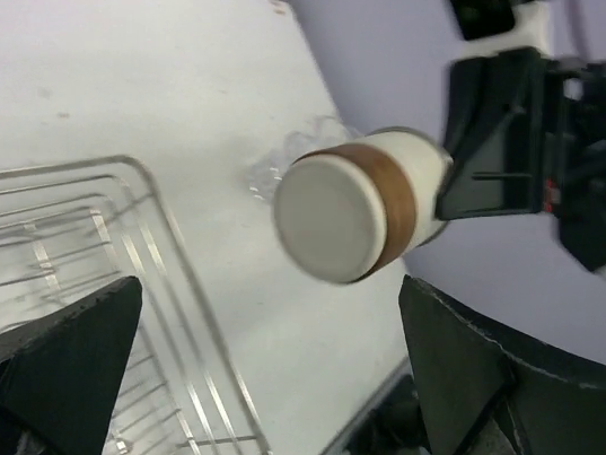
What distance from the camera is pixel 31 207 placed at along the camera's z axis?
1.345 feet

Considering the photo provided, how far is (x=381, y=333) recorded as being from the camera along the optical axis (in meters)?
0.744

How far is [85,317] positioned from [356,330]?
24.58 inches

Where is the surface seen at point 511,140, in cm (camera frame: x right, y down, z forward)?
(12.9, -5.4, 27.5)

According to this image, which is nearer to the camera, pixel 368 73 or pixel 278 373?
pixel 278 373

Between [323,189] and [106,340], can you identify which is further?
[323,189]

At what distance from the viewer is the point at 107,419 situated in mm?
119

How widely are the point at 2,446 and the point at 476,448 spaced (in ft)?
0.295

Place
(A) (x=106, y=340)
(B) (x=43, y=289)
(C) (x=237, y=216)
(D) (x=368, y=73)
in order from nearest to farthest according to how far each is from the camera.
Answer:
(A) (x=106, y=340) → (B) (x=43, y=289) → (C) (x=237, y=216) → (D) (x=368, y=73)

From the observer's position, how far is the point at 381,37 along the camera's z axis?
0.841m

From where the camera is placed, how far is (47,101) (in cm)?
45.6

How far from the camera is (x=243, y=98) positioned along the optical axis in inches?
26.98

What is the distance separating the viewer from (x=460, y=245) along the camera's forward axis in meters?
0.851

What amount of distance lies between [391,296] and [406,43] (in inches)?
18.30

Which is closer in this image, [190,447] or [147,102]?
[190,447]

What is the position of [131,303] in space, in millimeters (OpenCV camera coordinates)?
(-55, 24, 139)

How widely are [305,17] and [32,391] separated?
38.19 inches

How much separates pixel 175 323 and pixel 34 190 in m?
0.196

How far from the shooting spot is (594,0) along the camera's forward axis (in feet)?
2.123

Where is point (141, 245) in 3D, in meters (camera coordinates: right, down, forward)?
(-0.179, 0.020, 0.482)

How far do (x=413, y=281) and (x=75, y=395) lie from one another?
97mm

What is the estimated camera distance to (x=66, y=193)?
439 millimetres

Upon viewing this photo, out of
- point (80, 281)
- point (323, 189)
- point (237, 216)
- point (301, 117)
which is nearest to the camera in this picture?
point (323, 189)
